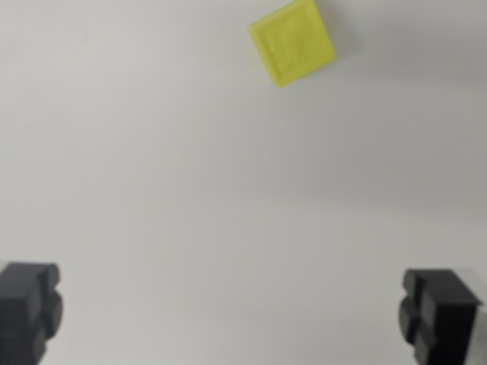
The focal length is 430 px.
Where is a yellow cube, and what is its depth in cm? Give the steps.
Location: (291, 38)
Edge pixels: (278, 10), (308, 72)
Apparent size = √((308 - 278)² + (72 - 10)²) = 69 px
Real size ≈ 5.5 cm
Depth = focal length × real size / apparent size = 430 × 5.5 / 69 = 34.3 cm
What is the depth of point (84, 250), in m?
0.46
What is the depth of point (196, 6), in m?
0.39
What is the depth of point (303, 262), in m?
0.47
